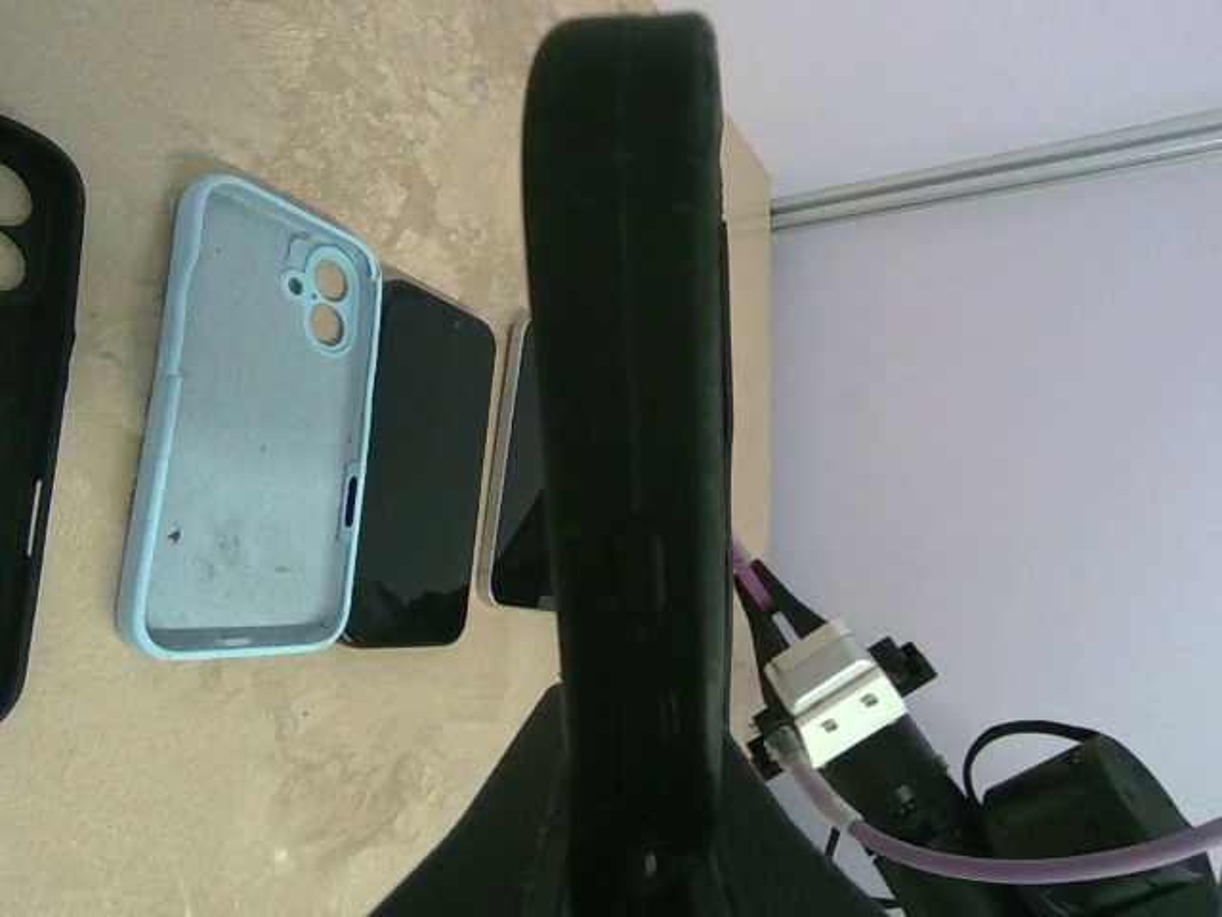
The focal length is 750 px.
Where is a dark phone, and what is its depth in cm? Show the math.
Pixel: (434, 352)
Edges: (403, 644), (443, 300)
Span in pixels = sqrt((443 - 403)**2 + (644 - 300)**2) = 346 px
Physical span ~ 14.5 cm
Distance from the camera = focal length * physical span / span in pixels = 750 * 14.5 / 346 = 31.4 cm
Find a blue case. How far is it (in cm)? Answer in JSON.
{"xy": [239, 562], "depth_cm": 24.2}
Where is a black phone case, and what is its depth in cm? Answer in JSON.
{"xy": [35, 310], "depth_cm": 19.1}
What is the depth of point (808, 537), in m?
0.802
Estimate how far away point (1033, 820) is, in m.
0.302
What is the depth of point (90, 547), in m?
0.205
